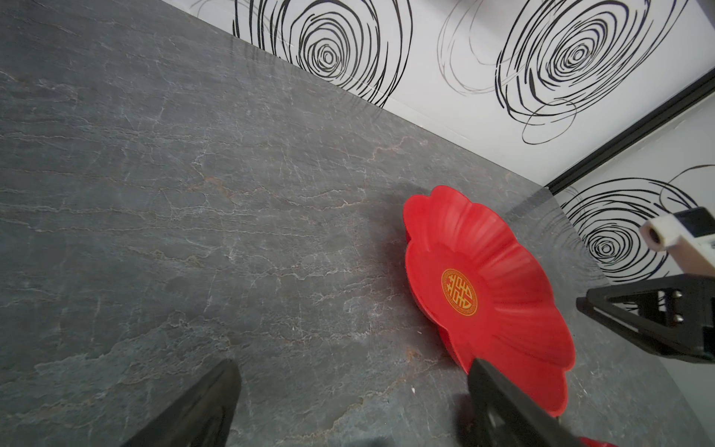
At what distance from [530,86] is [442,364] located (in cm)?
59.4

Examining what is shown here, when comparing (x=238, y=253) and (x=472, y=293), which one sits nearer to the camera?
(x=238, y=253)

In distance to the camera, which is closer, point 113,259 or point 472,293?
point 113,259

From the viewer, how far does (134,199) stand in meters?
0.207

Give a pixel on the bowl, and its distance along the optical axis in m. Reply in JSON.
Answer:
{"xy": [503, 251], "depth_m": 0.371}

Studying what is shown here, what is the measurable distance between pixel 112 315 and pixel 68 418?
5.2 centimetres

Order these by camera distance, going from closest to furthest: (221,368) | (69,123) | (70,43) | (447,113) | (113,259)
(221,368) → (113,259) → (69,123) → (70,43) → (447,113)

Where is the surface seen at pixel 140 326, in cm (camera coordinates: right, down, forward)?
(-14.5, 6.2, 16.8)

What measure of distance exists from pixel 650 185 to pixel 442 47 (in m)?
0.616

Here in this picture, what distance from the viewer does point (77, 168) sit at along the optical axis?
0.199 m

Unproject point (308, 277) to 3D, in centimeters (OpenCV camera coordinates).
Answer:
(-4.6, 4.6, 24.3)

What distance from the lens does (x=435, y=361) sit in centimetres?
25.9

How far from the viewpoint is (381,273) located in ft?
0.941

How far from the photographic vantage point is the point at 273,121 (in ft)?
1.106

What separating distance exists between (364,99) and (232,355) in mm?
462

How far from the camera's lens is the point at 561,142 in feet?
2.204

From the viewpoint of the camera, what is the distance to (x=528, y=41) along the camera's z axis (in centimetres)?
48.6

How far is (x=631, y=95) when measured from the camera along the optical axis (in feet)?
1.902
